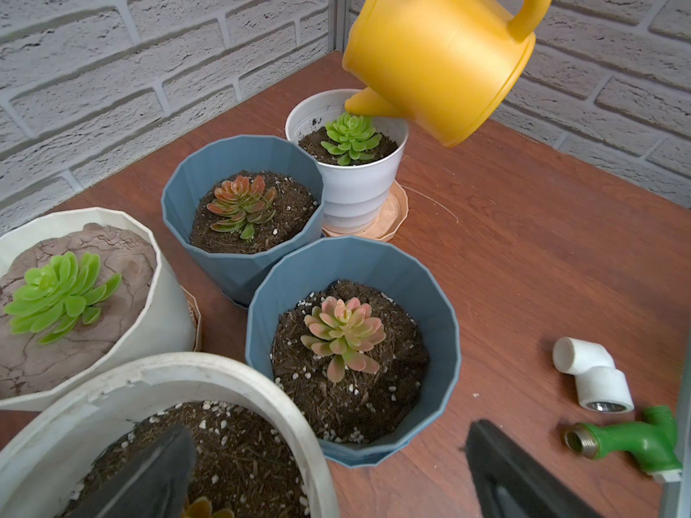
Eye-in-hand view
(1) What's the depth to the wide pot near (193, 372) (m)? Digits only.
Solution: 0.152
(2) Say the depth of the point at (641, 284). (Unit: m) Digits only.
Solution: 0.378
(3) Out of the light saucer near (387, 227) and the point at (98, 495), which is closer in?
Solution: point at (98, 495)
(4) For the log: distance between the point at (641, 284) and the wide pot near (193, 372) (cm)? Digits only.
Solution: 50.6
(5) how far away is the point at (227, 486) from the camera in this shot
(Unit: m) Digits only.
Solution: 0.160
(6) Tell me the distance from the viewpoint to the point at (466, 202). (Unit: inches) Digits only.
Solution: 16.9
